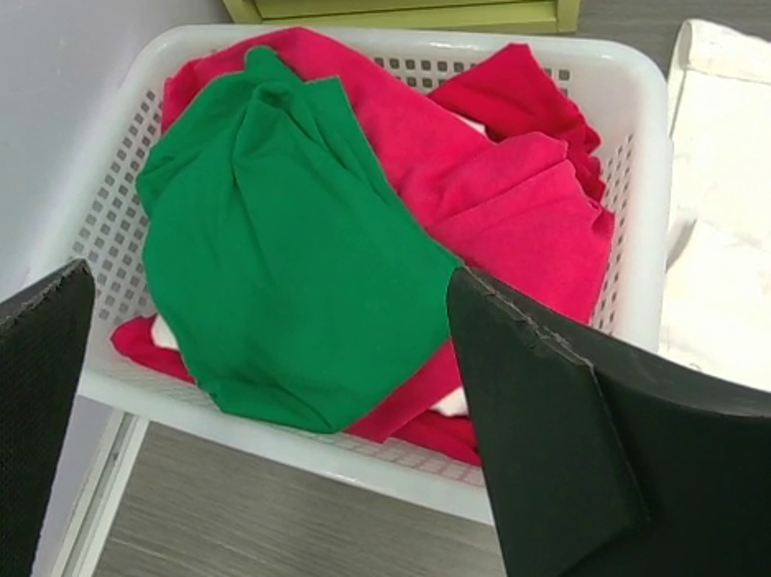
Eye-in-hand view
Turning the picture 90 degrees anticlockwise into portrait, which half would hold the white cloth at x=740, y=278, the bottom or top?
top

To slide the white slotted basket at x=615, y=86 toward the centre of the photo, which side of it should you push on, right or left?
right

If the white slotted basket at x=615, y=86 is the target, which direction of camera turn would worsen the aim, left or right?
left

